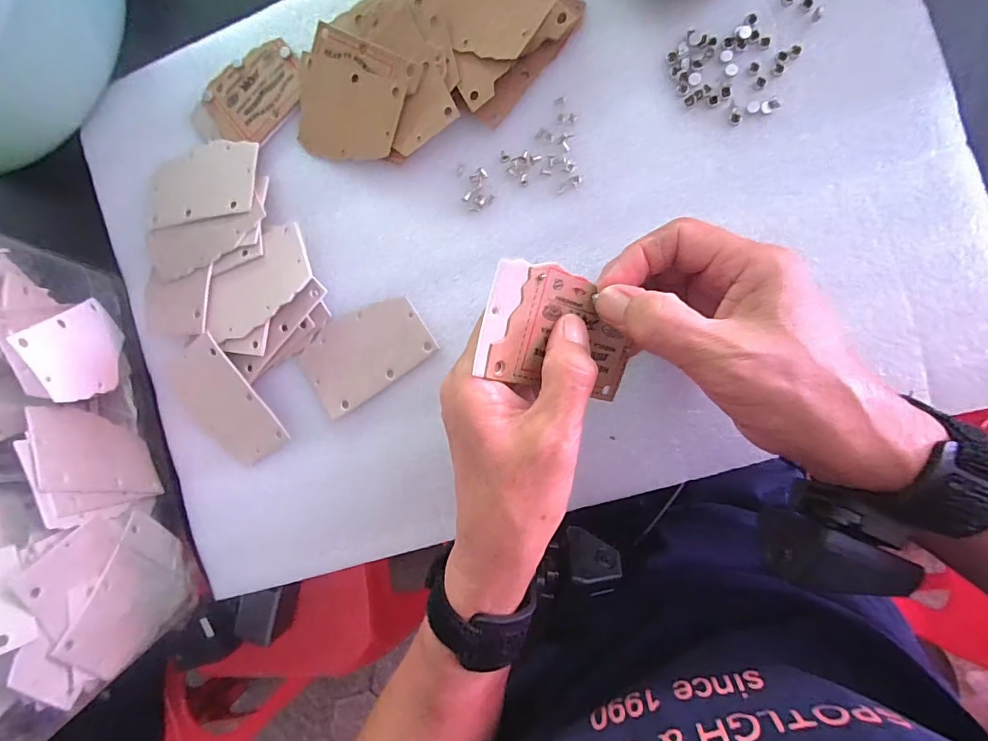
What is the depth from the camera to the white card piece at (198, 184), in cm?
30.3
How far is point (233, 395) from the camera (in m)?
0.30
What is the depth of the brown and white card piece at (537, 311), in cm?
21.1
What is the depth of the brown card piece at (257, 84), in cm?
30.0
